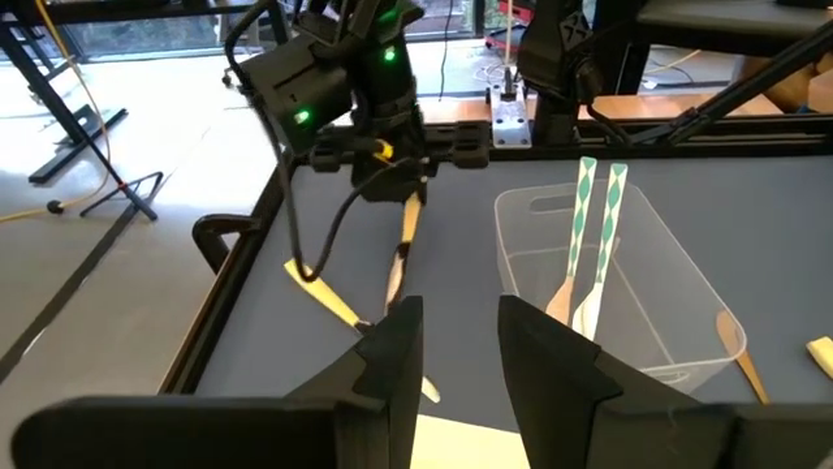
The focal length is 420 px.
> In gripper-forward terms, how far away is the pale yellow handle near 316,287 from the tips?
0.292 m
> Tell me the distance between the camera and the green-and-white striped utensil near 586,318.
0.352 m
> What's the camera depth reading for the green-and-white patterned handle near 617,168?
0.395 m
> Estimate how far the green-and-white striped utensil near 586,318 sits to the left or right of the gripper tips.
0.128 m right
> Right or left: which way to slide the gripper toward the pale yellow handle near 316,287?
Left
